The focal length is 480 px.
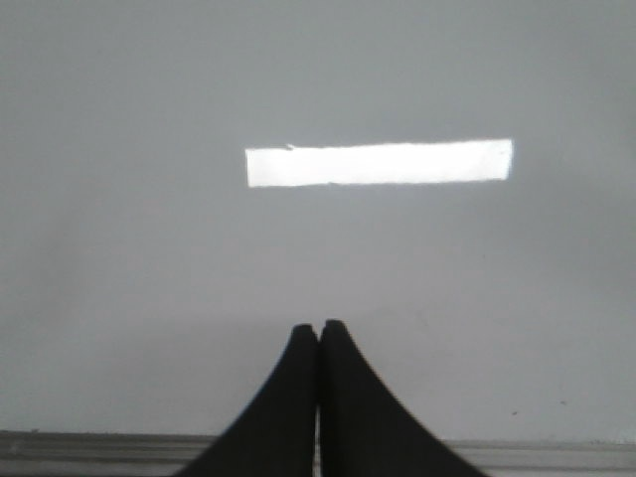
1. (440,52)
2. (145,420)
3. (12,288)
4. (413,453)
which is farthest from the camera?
(440,52)

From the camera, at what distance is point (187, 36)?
286 millimetres

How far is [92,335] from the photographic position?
0.23 meters

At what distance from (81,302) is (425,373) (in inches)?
6.62

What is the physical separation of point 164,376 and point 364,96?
17.4 centimetres

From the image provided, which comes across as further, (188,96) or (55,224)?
(188,96)

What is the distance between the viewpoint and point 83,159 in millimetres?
265

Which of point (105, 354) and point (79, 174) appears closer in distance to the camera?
point (105, 354)

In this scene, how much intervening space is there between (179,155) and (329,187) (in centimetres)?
8.4

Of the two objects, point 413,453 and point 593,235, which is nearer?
point 413,453

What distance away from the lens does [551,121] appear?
252 mm

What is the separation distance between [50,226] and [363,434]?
0.776 feet

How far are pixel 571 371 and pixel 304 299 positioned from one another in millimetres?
125

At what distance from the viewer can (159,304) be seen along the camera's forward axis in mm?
238

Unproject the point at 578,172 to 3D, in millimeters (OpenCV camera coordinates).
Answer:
(128, -28, 245)

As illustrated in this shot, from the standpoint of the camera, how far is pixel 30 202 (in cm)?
25.9

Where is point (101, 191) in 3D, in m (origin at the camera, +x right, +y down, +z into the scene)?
(-0.116, -0.019, 0.259)

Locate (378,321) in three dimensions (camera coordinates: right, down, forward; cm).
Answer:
(2.7, 4.4, 23.1)

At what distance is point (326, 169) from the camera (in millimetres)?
255

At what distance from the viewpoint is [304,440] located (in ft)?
0.23

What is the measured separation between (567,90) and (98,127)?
253 millimetres

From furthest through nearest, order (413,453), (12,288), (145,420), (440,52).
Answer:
(440,52), (12,288), (145,420), (413,453)

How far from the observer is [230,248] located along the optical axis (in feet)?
0.80
